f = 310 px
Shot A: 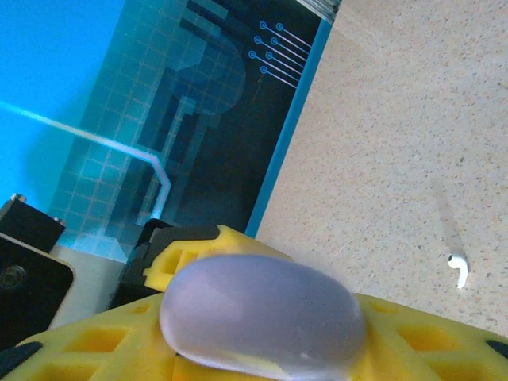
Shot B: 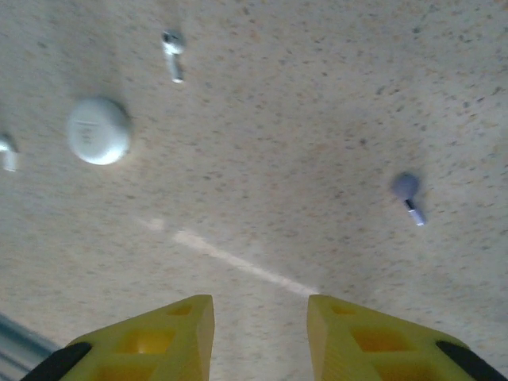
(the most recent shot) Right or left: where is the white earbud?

left

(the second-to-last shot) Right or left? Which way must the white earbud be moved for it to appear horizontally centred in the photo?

left

